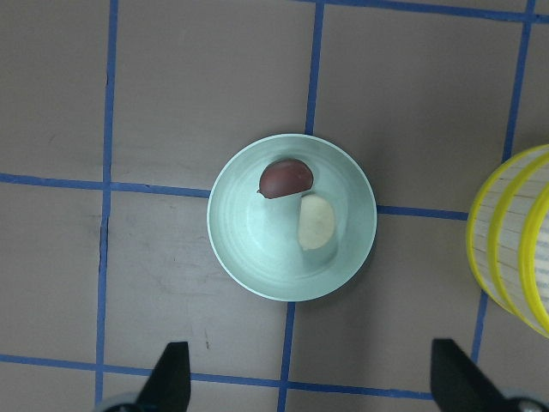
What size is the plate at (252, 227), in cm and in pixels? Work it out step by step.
Actual span ≈ 20.0 cm
Opposite edges: (207, 217), (376, 217)
Span in pixels = 376 - 207 = 169 px
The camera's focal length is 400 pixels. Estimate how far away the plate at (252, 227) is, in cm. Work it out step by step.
Depth = focal length · actual span / span in pixels = 400 · 20.0 / 169 = 47.3 cm
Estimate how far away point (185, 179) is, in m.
0.490
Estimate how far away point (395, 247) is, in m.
0.496
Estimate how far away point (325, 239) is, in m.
0.457
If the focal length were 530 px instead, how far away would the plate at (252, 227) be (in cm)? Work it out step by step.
Depth = focal length · actual span / span in pixels = 530 · 20.0 / 169 = 62.7 cm
